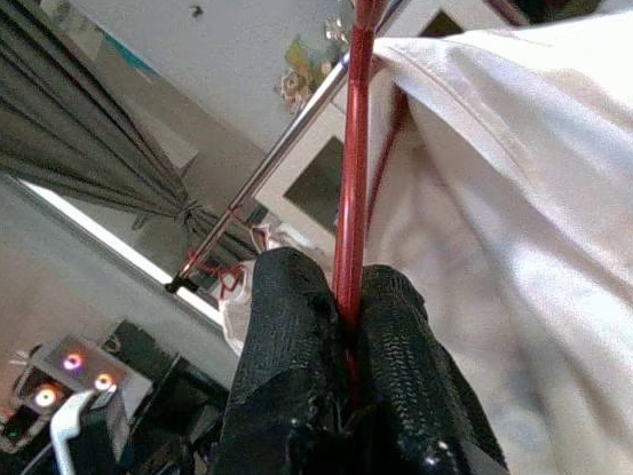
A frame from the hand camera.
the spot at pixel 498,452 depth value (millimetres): 62
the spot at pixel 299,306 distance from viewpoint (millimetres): 70
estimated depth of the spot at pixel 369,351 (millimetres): 68
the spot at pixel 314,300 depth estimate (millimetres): 73
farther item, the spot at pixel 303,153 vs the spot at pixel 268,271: spot at pixel 303,153
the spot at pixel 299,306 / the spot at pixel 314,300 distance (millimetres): 4
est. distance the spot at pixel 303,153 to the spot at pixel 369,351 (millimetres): 904
